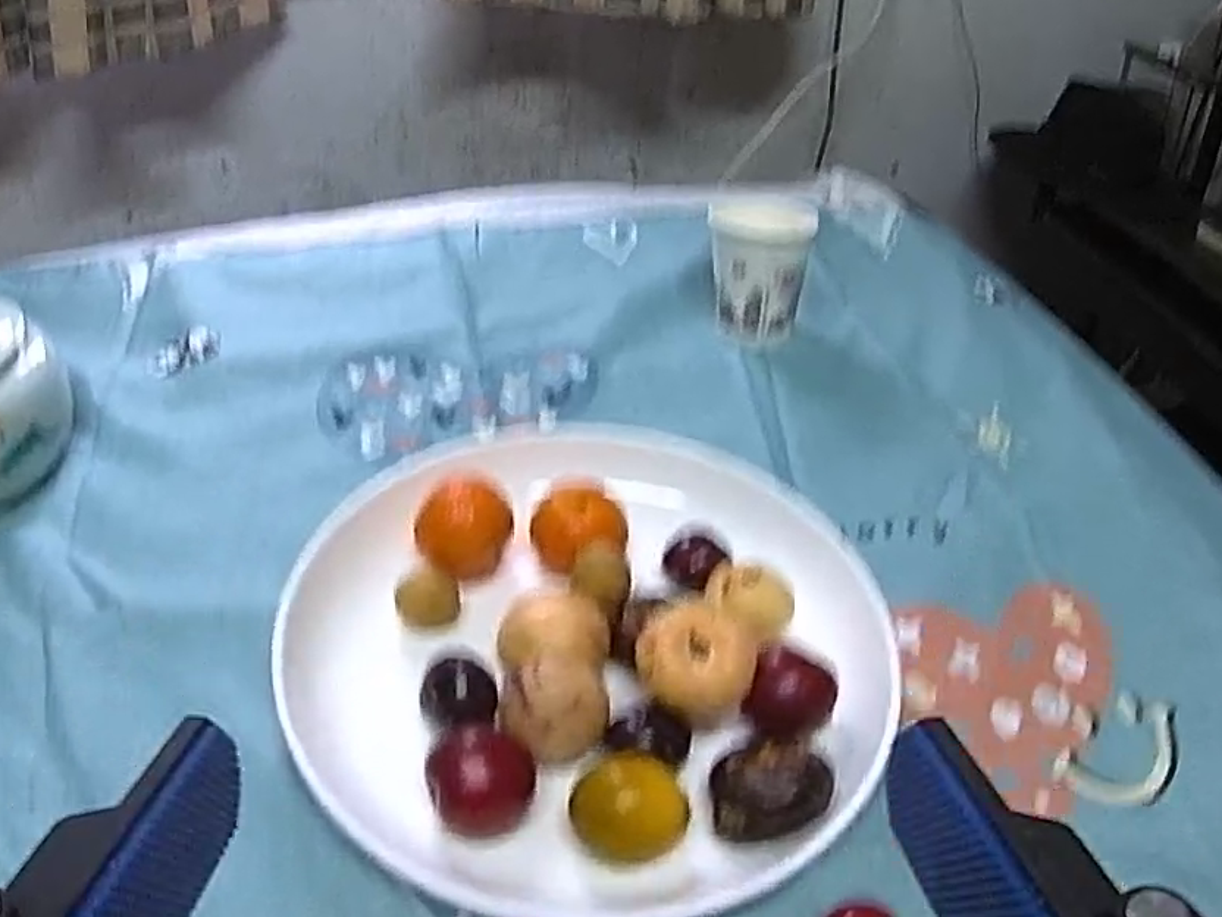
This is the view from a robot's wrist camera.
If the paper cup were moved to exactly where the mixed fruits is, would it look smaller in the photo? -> No
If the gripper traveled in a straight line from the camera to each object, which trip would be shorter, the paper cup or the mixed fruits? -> The mixed fruits
